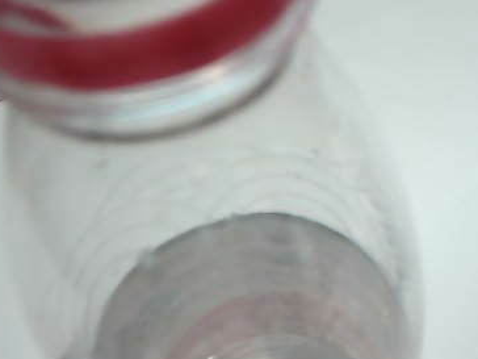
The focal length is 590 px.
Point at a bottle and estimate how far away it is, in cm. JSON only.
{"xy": [209, 225], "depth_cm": 28.9}
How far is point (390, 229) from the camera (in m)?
0.28
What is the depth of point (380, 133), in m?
0.32
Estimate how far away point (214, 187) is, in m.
0.31
